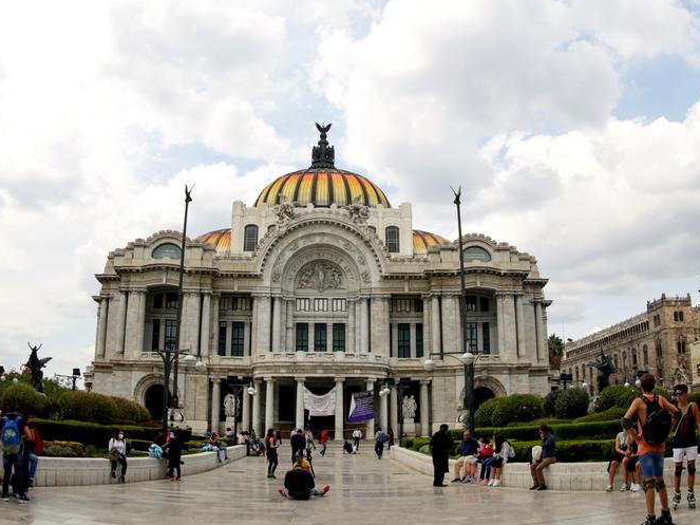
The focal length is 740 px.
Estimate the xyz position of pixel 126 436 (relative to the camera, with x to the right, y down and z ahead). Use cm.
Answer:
(-1008, 784, 3340)

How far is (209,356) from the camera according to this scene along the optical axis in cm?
6749

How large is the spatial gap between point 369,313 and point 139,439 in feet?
125

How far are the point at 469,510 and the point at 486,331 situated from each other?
56417 mm

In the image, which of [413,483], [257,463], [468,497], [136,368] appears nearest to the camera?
[468,497]

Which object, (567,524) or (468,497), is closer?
(567,524)

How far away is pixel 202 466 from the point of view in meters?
31.3

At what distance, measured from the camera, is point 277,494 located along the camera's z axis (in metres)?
20.0

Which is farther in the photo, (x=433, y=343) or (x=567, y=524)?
(x=433, y=343)

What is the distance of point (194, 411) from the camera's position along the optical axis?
65.9 m

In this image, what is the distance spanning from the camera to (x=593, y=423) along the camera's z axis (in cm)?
3055

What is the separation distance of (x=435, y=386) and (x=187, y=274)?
2496 centimetres

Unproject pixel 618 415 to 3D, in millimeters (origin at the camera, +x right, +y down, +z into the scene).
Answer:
(11866, 6782, 33344)

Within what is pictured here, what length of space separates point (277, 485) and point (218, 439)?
18598 mm

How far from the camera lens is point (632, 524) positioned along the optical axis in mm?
12025

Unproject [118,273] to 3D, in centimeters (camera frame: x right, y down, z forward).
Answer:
(-2187, 101, 6993)

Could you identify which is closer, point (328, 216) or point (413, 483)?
point (413, 483)

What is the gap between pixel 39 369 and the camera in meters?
44.7

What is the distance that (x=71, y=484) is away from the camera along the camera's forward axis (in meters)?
20.7

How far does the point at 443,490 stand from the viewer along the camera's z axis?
69.4ft

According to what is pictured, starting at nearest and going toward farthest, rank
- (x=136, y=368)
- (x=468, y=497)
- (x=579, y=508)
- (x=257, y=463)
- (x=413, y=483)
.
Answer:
(x=579, y=508)
(x=468, y=497)
(x=413, y=483)
(x=257, y=463)
(x=136, y=368)

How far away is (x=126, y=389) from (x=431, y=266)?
29.7 meters

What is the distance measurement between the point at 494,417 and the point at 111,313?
136ft
